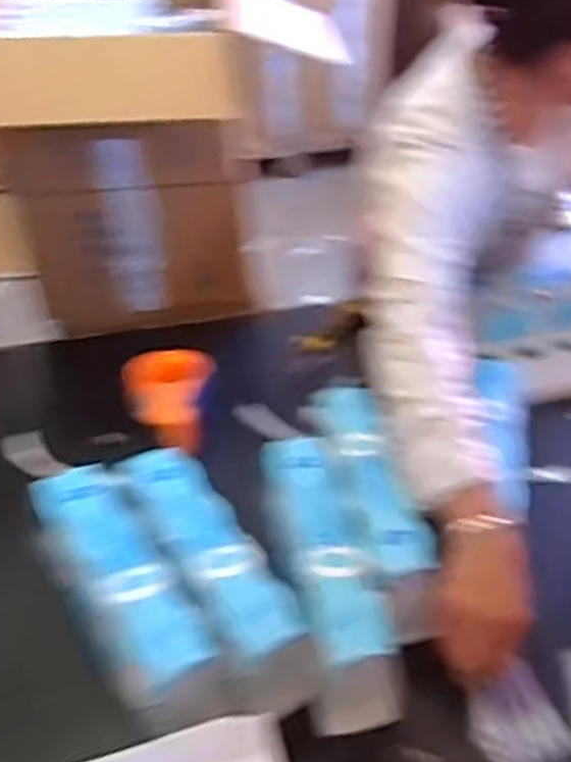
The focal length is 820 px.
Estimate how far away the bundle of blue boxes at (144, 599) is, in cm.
73.5
